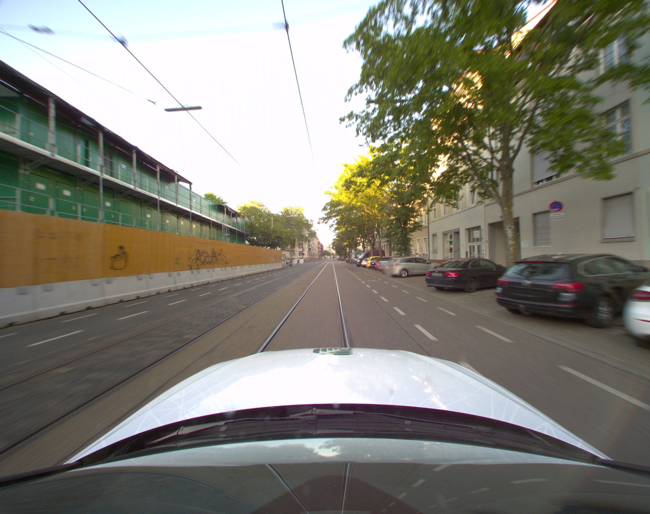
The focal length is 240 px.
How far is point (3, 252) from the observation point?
6.25 m

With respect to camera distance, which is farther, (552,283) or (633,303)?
(552,283)

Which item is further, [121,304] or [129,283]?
[129,283]

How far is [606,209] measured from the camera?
9.58m

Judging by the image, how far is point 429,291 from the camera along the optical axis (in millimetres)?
10801

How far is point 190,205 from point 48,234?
19.4 meters

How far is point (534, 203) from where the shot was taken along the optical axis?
1280cm

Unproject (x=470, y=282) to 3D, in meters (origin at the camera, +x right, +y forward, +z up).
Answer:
(5.62, 9.71, -1.08)

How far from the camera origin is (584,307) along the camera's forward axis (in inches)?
189

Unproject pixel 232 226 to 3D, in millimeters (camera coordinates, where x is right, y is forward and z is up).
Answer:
(-14104, 35174, 4117)

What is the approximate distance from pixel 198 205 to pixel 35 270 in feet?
71.7

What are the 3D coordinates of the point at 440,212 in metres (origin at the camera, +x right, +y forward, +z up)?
(10.92, 24.00, 4.21)

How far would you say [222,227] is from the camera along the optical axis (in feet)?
101

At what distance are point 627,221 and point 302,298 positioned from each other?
40.2 feet

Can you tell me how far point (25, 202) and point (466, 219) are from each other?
83.9 feet

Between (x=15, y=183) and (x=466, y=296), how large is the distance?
19.1 meters

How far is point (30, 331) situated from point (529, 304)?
11651 millimetres

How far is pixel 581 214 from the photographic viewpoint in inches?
408

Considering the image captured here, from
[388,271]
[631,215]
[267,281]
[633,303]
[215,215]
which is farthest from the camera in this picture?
[215,215]

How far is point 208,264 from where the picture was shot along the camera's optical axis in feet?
55.0

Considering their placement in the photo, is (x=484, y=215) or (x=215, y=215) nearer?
(x=484, y=215)

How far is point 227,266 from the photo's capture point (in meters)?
19.8

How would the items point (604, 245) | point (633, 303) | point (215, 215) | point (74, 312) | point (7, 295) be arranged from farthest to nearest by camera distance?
point (215, 215), point (604, 245), point (74, 312), point (7, 295), point (633, 303)
